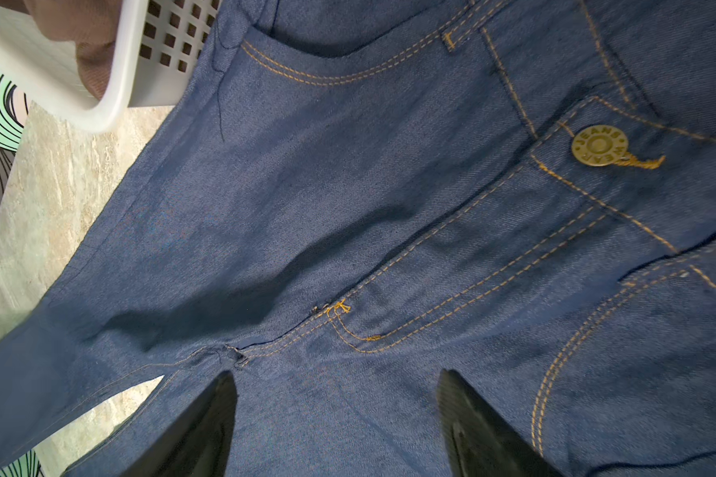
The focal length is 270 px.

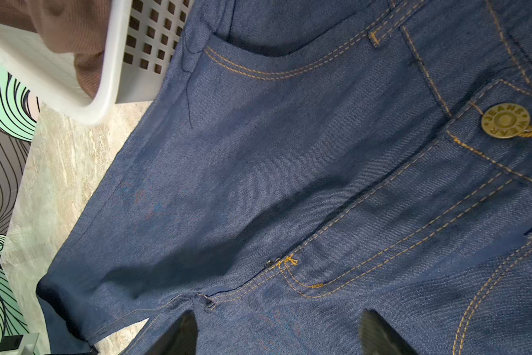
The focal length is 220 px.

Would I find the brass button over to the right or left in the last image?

right

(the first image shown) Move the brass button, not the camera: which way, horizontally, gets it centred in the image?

left

